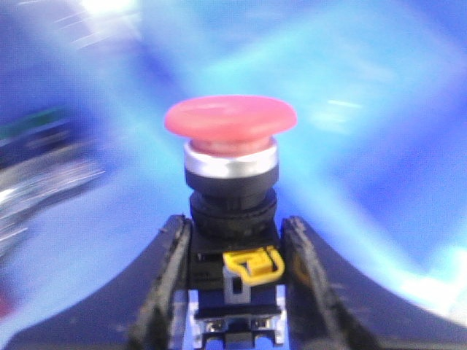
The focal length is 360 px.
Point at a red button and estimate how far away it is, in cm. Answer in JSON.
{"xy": [236, 124], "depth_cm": 10.0}
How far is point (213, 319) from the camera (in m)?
0.072
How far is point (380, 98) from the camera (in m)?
0.443
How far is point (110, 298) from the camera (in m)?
0.072
